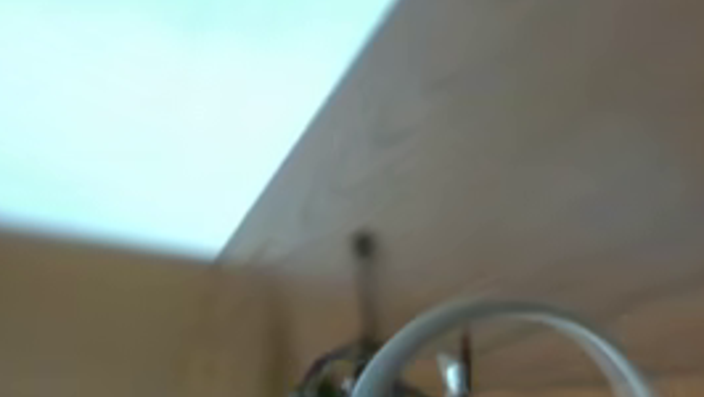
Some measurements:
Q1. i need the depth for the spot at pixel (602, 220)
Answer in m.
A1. That's 0.338 metres.

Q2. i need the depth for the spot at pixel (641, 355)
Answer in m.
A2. That's 0.302 metres.

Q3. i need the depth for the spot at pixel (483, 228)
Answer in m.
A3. That's 0.439 metres.

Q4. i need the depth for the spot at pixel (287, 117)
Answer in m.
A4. That's 0.870 metres.

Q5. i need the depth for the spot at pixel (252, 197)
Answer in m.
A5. That's 1.059 metres.

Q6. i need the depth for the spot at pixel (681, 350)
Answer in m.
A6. That's 0.283 metres.

